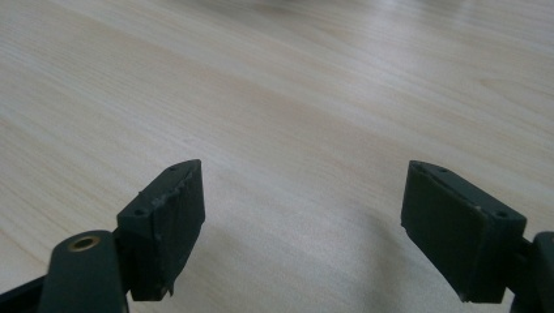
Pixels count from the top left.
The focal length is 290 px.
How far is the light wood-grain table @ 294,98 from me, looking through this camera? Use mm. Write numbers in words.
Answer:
one hundred forty-nine millimetres
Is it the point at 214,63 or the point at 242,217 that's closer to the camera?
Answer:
the point at 242,217
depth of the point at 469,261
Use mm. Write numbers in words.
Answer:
sixty-seven millimetres
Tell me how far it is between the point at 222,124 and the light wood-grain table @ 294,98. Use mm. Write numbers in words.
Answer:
forty millimetres
